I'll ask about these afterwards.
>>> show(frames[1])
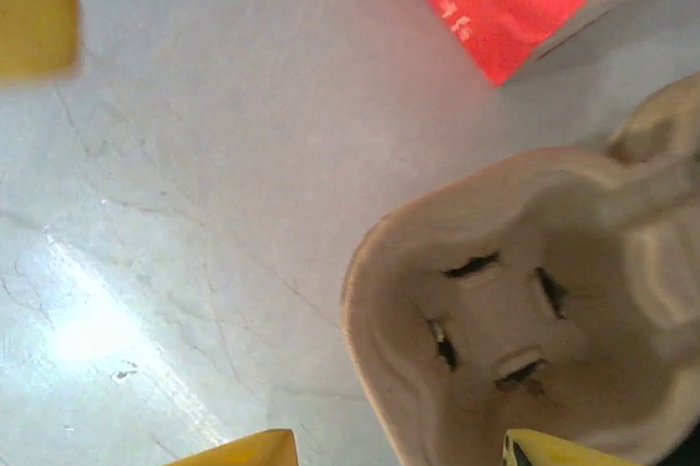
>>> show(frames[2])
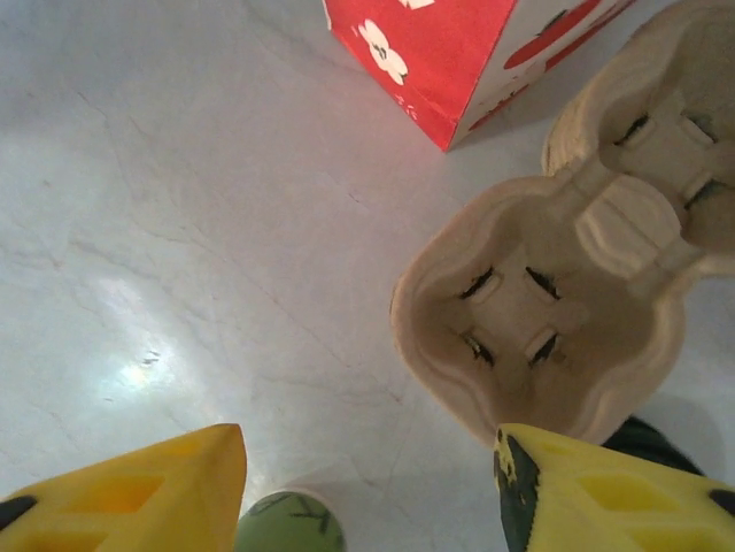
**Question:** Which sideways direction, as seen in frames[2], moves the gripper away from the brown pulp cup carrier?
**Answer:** left

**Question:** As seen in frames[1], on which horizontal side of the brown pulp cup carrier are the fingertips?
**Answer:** left

